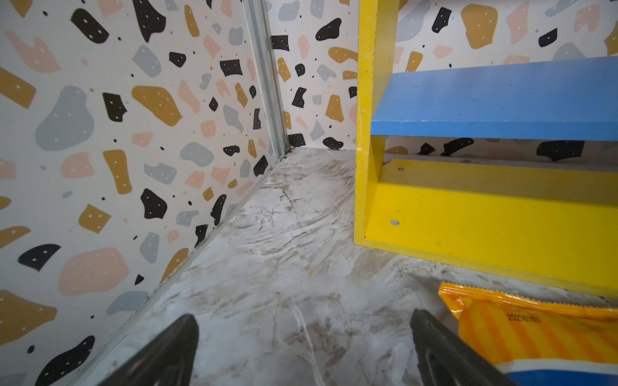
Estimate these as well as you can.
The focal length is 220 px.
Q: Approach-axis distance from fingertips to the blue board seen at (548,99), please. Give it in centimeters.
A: The blue board seen at (548,99) is 11.4 cm ahead.
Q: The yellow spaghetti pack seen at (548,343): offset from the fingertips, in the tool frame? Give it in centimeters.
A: In the end effector's own frame, reaching the yellow spaghetti pack seen at (548,343) takes a move of 13.9 cm right, 3.3 cm down and 1.3 cm forward.
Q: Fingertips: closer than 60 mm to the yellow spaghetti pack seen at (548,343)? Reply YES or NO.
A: NO
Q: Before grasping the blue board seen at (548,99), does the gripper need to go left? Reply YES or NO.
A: NO
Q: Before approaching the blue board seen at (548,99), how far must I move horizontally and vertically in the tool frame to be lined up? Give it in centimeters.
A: To line the gripper up with the blue board seen at (548,99) in its own frame, it should move 18.5 cm right and 8.0 cm up.
